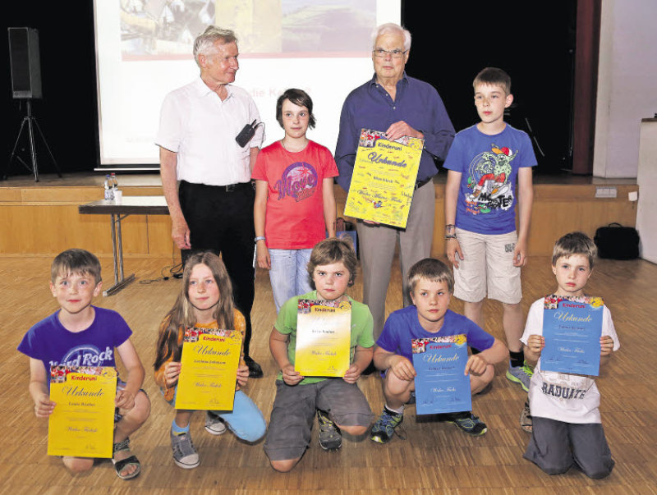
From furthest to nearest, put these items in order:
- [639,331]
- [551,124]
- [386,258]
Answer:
[551,124]
[639,331]
[386,258]

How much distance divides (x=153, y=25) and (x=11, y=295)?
3188 millimetres

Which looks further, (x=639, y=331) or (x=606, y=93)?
(x=606, y=93)

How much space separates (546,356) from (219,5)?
5.16 m

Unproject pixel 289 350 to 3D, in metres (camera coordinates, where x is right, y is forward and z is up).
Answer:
(-0.14, 2.32, -0.38)

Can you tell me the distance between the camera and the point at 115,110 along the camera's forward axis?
649cm

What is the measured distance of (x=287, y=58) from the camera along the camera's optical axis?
20.4 feet

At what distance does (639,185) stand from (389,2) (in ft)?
9.46

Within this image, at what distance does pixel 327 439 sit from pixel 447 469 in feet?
1.38

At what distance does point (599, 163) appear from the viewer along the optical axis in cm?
641

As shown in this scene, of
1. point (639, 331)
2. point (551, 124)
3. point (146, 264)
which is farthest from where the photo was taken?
point (551, 124)

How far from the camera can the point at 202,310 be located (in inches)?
85.2

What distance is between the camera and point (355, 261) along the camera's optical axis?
7.42ft

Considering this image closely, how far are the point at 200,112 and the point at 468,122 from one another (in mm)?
5385

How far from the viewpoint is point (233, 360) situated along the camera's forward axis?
80.4 inches

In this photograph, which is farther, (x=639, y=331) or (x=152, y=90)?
(x=152, y=90)

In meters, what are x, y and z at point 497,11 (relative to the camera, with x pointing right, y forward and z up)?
(1.94, 7.23, 2.71)

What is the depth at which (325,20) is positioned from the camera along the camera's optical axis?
241 inches

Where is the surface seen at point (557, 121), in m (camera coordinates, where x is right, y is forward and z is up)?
(2.73, 7.52, 1.51)

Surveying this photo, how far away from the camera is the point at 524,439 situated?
229cm

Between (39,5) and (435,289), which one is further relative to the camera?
(39,5)

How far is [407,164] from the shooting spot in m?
2.56

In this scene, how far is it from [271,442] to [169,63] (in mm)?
5078
